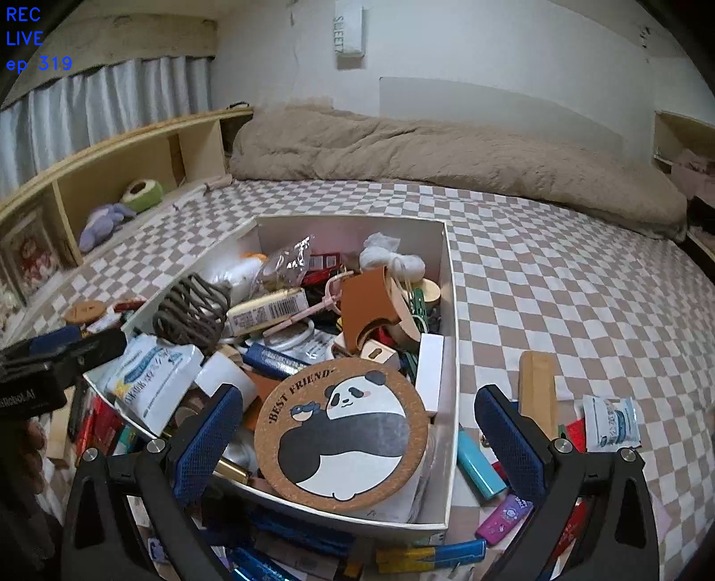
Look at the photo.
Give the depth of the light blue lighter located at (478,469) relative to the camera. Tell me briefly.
Looks like 175 mm.
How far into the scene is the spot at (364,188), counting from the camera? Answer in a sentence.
It's roughly 794 mm from the lens.
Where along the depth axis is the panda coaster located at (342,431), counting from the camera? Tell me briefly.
About 135 mm.
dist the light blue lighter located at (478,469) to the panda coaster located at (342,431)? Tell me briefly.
About 125 mm.
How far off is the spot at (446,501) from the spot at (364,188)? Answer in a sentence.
It comes to 834 mm.
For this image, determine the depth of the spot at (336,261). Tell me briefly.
About 306 mm.
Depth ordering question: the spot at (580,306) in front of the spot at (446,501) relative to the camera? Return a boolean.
False
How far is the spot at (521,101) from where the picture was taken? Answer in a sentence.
The depth is 752 mm.
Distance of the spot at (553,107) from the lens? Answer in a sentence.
The camera is 711 mm from the spot at (553,107).
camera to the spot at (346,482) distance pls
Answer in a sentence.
It's 113 mm away.
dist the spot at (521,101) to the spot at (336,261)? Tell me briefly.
Straight line: 1148 mm.
